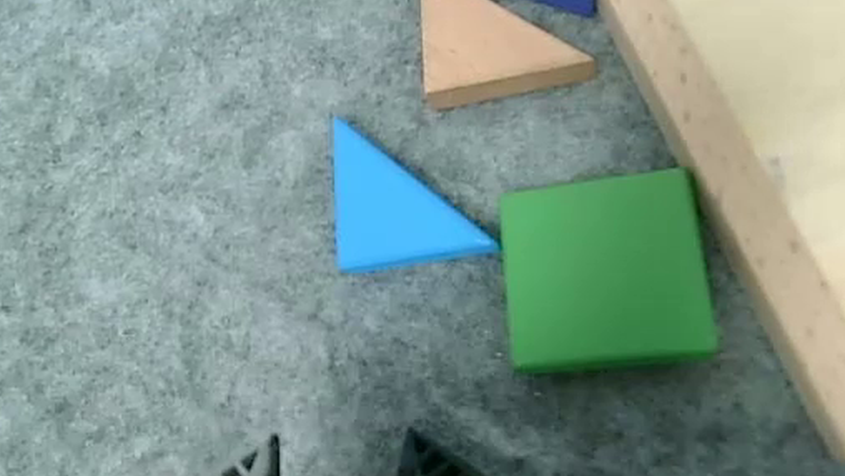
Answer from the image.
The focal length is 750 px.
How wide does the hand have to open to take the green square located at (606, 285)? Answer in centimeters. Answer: 3.1
